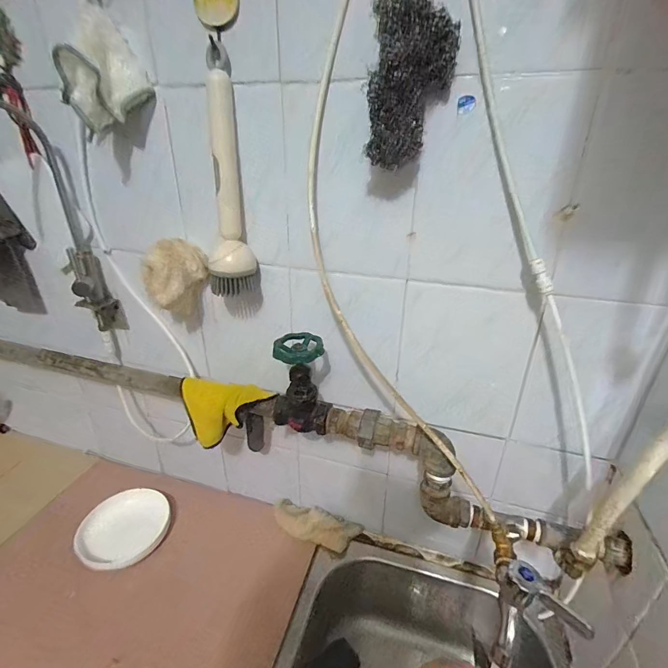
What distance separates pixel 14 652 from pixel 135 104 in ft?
2.408

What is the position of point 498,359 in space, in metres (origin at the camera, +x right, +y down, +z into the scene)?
(0.201, 0.031, 0.464)

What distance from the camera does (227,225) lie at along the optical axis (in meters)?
0.462

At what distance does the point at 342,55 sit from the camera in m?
0.372

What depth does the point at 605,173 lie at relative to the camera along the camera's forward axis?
35.4 centimetres

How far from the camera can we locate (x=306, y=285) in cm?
50.6

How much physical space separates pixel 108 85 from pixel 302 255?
284 mm

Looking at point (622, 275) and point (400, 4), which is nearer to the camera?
point (400, 4)

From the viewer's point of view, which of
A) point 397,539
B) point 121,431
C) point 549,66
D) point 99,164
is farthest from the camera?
point 121,431

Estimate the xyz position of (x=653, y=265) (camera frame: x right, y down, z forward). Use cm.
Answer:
(31.2, -6.7, 37.1)

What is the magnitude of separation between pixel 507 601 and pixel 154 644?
0.477 meters

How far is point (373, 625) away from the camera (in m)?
0.673

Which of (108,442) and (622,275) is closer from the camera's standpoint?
(622,275)

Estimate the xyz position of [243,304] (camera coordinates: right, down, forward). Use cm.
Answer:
(-12.6, -4.1, 53.2)

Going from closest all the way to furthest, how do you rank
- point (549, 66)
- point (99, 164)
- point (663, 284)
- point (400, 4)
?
point (400, 4)
point (549, 66)
point (663, 284)
point (99, 164)

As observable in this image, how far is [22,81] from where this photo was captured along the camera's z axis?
0.500 metres

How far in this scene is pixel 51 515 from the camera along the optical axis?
70.9cm

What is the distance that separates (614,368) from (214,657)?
62.2 centimetres

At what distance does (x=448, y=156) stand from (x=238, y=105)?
238 millimetres

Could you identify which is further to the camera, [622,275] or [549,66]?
[622,275]

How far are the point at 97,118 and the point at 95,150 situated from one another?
0.096 m

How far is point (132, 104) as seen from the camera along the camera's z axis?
1.441ft

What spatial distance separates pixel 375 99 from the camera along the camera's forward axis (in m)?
0.323
